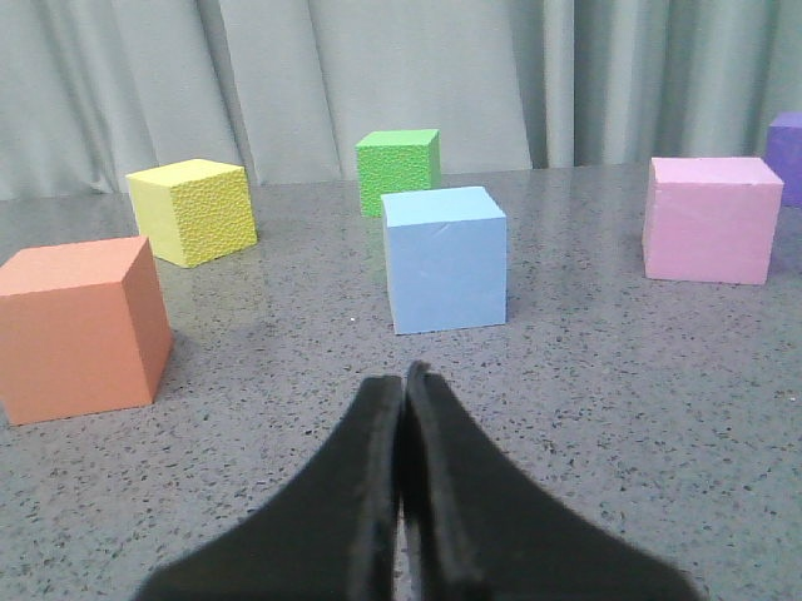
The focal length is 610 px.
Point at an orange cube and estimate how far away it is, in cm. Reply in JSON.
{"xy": [77, 327], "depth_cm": 26.0}
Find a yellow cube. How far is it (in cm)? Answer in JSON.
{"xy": [192, 210], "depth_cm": 42.6}
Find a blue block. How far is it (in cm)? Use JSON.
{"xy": [445, 258], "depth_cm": 31.0}
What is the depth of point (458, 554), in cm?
6.3
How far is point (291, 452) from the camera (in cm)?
24.3
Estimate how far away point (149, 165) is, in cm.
64.4
